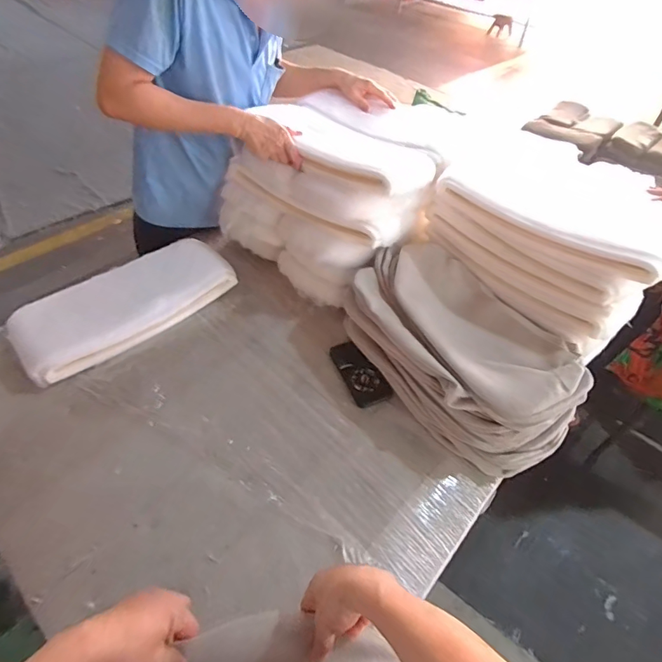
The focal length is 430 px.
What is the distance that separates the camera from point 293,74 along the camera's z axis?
45.12 inches

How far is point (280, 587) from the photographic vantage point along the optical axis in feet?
2.185

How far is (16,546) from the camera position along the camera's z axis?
689 millimetres

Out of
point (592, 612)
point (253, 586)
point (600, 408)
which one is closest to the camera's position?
point (253, 586)

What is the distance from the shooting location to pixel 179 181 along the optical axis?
42.57 inches

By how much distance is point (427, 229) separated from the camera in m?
1.091

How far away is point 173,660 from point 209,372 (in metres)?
0.516

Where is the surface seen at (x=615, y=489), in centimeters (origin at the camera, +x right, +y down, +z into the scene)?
(108.7, 60.2, 163.5)

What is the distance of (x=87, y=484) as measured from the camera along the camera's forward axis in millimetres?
756

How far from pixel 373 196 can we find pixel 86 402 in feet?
2.353

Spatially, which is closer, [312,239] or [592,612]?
[312,239]

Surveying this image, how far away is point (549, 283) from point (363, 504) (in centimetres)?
56.9

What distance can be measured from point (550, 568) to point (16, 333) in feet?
5.333

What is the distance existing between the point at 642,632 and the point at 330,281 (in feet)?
4.528

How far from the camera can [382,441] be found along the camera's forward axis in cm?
83.3

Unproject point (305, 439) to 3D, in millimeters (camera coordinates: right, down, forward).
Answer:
(-46, 203, 819)

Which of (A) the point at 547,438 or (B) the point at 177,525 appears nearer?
(B) the point at 177,525

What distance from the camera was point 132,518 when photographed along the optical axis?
71.5 centimetres

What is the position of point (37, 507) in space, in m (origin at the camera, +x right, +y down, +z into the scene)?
(-0.481, 0.288, 0.726)

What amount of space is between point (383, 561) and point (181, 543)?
1.057 feet

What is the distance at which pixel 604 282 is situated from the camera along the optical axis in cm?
77.8

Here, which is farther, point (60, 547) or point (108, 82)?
point (108, 82)

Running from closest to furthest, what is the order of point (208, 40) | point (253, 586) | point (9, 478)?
point (253, 586) → point (9, 478) → point (208, 40)
